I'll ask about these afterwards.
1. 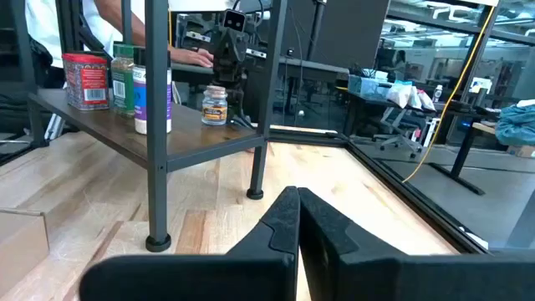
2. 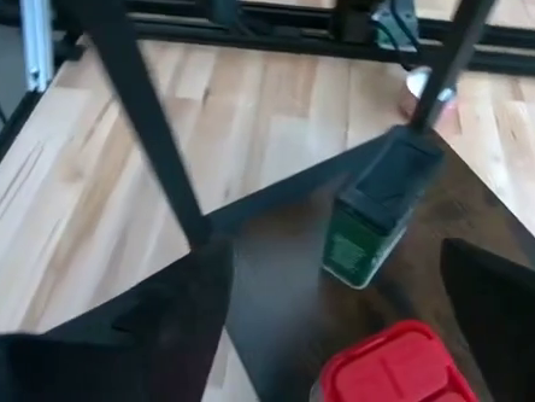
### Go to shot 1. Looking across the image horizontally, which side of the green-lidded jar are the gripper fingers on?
Right.

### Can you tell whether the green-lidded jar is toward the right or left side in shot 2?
Right.

